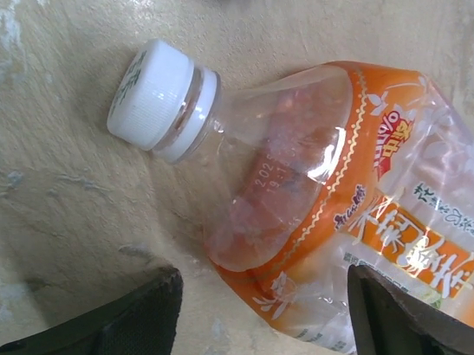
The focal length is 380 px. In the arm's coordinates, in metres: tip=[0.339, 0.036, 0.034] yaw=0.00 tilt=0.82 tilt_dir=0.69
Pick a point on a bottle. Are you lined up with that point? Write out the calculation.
Bottle: at (334, 155)
Spot straight below the gripper: (270, 271)
Error right in the picture: about 0.008 m
Error up in the picture: about 0.050 m
Picture right, in the arm's axes = (cos(yaw), sin(yaw)) = (cos(0.00), sin(0.00)) = (1.000, 0.000)
Picture up, in the arm's axes = (-sin(yaw), cos(yaw)) = (0.000, 1.000)
Move = error right * picture right + error up * picture up = 0.008 * (1.000, 0.000) + 0.050 * (0.000, 1.000) = (0.008, 0.050) m
Goal = tip + move = (0.339, 0.036) + (0.008, 0.050) = (0.347, 0.086) m
Length of the move = sqrt(0.008^2 + 0.050^2) = 0.051 m
Lined up (within 0.02 m)? 0.051 >= 0.02, so no
